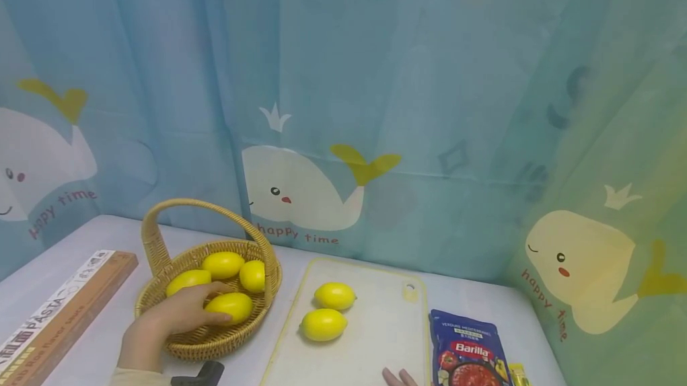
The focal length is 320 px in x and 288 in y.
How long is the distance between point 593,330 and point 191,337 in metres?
0.669

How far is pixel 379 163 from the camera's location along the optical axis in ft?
1.781

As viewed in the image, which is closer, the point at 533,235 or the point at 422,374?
the point at 422,374

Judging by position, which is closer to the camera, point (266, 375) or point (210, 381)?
point (210, 381)

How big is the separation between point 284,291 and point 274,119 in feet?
1.203

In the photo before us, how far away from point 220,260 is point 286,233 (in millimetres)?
155

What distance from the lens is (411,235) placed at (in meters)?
0.654

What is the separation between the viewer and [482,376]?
0.498 meters

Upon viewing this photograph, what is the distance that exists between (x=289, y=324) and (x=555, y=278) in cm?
52.3

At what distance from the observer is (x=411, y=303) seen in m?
0.628

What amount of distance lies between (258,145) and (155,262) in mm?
271

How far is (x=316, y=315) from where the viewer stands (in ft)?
1.740

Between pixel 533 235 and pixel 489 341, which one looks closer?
pixel 489 341

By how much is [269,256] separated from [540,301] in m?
0.602

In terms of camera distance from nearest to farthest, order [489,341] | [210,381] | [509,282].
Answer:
[210,381], [489,341], [509,282]

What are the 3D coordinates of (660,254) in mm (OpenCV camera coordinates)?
(449, 96, 426)

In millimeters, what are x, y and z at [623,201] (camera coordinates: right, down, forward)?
(436, 14, 476)

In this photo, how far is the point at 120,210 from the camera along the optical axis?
76.9 cm

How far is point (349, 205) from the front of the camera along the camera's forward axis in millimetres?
612

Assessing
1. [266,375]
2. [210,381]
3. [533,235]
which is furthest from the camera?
[533,235]

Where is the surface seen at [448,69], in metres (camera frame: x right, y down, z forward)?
(0.150, -0.196, 0.459)

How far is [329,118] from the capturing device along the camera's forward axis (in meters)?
0.504

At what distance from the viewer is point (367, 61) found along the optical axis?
1.476 ft
